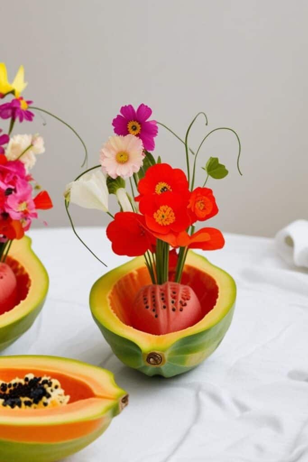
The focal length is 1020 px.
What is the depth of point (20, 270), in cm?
111.8
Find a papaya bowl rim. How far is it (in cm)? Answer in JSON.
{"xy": [171, 338], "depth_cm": 95.5}
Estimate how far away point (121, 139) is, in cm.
98.1
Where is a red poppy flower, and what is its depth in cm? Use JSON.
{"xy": [195, 238], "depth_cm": 97.9}
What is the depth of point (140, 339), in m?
0.956
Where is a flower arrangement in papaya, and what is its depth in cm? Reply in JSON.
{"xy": [150, 195], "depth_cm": 97.5}
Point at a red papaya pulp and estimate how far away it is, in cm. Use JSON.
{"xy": [166, 308], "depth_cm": 99.9}
